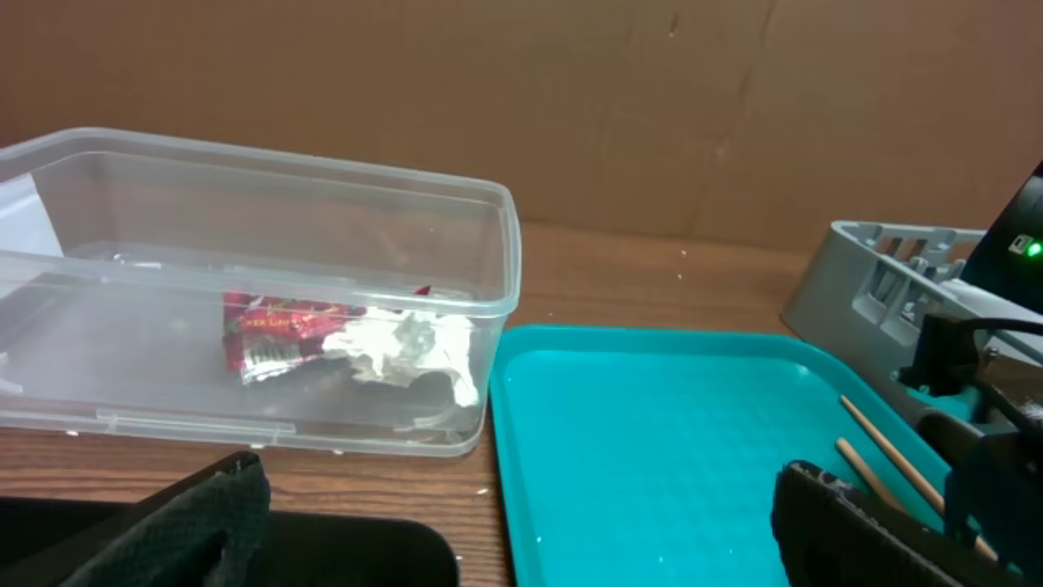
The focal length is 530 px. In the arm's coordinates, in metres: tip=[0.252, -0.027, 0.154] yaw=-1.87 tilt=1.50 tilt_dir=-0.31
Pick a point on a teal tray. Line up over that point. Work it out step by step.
Teal tray: pixel (654, 421)
Where the gripper would land: below the picture
Error right in the picture: about 0.120 m
Error up in the picture: about 0.205 m
Picture right, in the arm's axes = (cos(yaw), sin(yaw)) = (cos(-1.87), sin(-1.87)) = (-0.295, -0.956)
Picture up, in the arm's axes = (-sin(yaw), cos(yaw)) = (0.956, -0.295)
Move = error right * picture right + error up * picture up = 0.120 * (-0.295, -0.956) + 0.205 * (0.956, -0.295) = (0.161, -0.175) m
Goal = tip + move = (0.252, -0.027) + (0.161, -0.175) = (0.413, -0.202) m
Distance to move = sqrt(0.161^2 + (-0.175)^2) = 0.238 m
Lined up before the move (within 0.02 m)? 0.238 >= 0.02, so no
